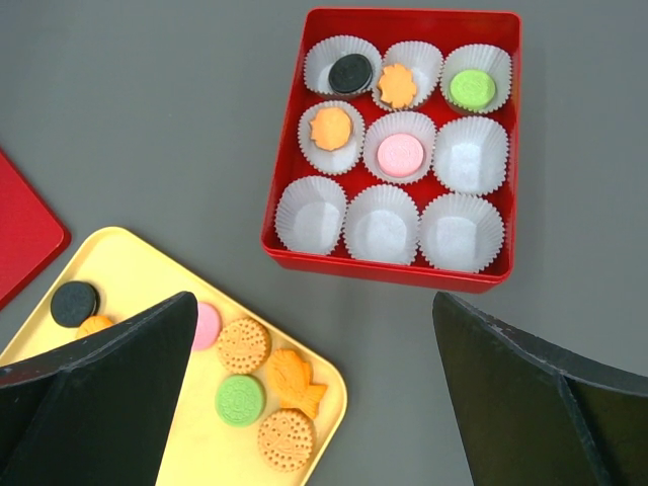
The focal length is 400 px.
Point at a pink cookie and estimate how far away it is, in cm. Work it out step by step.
Position in the image: (399, 151)
Endpoints: (378, 155), (423, 155)
Size in the image = 423 - 378 = 45 px
Real size ≈ 4.4 cm
Depth = focal length × real size / size in the image = 400 × 4.4 / 45 = 39.1 cm
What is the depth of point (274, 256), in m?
0.331
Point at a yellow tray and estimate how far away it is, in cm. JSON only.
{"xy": [134, 277], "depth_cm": 39.5}
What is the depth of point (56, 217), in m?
0.427
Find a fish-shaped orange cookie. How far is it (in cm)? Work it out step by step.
Position in the image: (289, 374)
Endpoints: (267, 371), (324, 393)
Size in the image = √((324 - 267)² + (393 - 371)²) = 61 px
Real size ≈ 5.2 cm
Depth = focal length × real size / size in the image = 400 × 5.2 / 61 = 34.1 cm
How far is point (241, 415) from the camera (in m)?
0.339
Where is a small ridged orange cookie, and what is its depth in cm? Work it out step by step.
Position in the image: (244, 339)
Endpoints: (219, 358), (268, 334)
Size in the image = √((268 - 219)² + (358 - 334)²) = 55 px
Real size ≈ 4.9 cm
Depth = focal length × real size / size in the image = 400 × 4.9 / 55 = 35.6 cm
